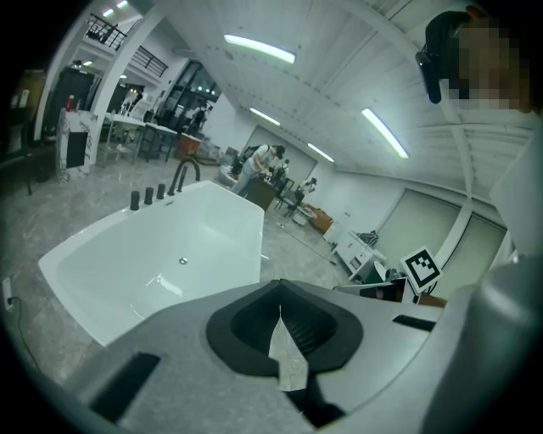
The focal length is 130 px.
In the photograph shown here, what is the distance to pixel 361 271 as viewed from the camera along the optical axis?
7.569 feet

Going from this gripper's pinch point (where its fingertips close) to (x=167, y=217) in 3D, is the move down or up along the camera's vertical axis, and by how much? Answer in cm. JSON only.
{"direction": "up", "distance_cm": 5.5}

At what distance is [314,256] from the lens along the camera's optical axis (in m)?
2.482

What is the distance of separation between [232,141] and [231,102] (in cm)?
168.1

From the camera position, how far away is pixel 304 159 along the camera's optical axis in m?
5.235

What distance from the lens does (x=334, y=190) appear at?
519.6 cm

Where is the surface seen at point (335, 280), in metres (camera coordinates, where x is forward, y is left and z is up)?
(2.037, -1.061, -1.132)

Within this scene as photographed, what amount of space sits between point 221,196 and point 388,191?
13.380 feet

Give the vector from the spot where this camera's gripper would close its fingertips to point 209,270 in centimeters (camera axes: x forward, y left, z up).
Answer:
(81.4, 54.4, -37.6)

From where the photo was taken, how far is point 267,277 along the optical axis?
1354 millimetres

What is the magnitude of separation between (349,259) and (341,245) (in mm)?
494

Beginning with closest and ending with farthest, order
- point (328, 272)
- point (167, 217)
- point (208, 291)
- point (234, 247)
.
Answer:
point (167, 217) → point (208, 291) → point (234, 247) → point (328, 272)

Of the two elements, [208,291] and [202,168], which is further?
[202,168]

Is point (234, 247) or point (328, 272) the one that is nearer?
point (234, 247)

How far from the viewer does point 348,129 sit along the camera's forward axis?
2.555 m

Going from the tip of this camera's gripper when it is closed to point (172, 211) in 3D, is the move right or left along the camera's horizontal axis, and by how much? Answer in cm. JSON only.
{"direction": "left", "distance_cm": 70.5}

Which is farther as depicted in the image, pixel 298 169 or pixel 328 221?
pixel 298 169

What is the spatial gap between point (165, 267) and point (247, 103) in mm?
5707

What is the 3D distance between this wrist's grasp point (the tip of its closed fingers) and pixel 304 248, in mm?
2582

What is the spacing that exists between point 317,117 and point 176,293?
424.0 centimetres

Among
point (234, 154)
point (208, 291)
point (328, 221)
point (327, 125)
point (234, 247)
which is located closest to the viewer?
point (208, 291)

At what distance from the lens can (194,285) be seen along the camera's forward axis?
0.757 meters

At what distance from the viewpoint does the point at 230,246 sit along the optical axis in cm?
130.3

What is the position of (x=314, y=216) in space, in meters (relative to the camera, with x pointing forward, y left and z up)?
(4.278, -1.310, 0.036)

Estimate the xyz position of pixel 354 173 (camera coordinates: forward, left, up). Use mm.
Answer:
(4503, -3106, 1764)

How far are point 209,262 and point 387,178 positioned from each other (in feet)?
15.310

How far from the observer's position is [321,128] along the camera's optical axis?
10.760 feet
